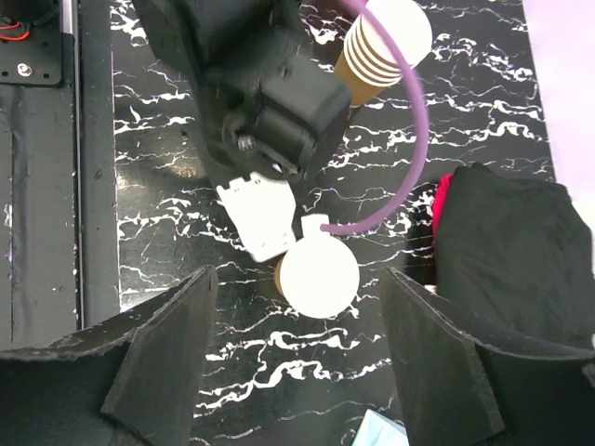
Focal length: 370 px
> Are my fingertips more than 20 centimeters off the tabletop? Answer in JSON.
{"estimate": true}
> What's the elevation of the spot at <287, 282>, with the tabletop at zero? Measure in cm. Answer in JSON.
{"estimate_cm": 9.3}
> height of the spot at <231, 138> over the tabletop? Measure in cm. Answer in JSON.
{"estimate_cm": 19.3}
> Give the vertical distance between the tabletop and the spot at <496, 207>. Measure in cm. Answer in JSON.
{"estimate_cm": 5.6}
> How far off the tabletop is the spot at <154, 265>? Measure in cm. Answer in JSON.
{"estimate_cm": 0.0}
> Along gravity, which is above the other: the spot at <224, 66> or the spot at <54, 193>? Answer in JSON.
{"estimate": "spot at <224, 66>"}
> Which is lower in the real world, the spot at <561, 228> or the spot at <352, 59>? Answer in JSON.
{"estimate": "spot at <561, 228>"}
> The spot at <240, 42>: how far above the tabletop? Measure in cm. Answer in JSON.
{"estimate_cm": 26.1}
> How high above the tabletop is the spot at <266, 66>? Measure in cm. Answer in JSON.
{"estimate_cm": 26.3}
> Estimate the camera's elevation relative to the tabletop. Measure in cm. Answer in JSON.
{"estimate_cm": 46.4}
